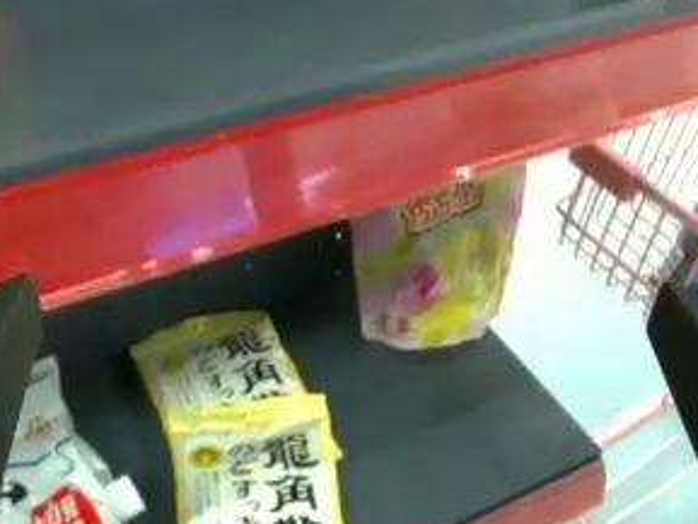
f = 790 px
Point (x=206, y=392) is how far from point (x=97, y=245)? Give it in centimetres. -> 43.6cm
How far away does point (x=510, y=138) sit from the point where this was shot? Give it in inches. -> 12.6in
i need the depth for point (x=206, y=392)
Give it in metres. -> 0.672m
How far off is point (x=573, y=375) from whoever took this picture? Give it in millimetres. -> 1425mm
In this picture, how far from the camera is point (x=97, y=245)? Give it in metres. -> 0.254m
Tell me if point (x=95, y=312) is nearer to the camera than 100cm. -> yes
